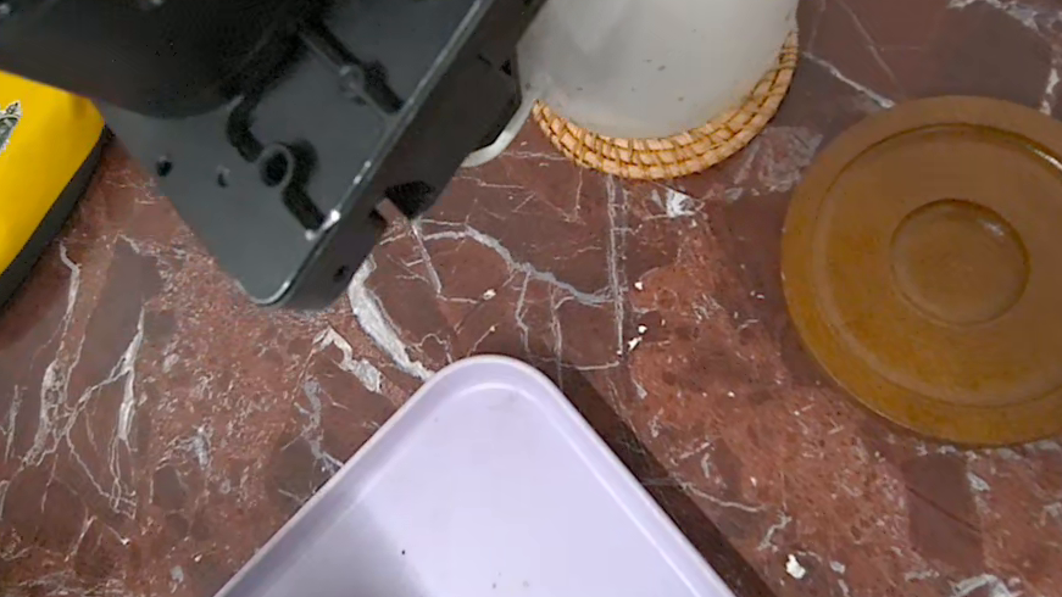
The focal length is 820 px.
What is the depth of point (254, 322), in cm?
35.5
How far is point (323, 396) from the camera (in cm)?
33.5
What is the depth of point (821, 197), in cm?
28.7
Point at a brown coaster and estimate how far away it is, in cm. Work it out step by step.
Pixel: (974, 258)
Edges: (974, 98), (974, 442)
Size in pixels = 442 − 98 = 344 px
True size ≈ 10.8 cm
Depth = focal length × true size ÷ size in pixels = 820 × 10.8 ÷ 344 = 25.7 cm
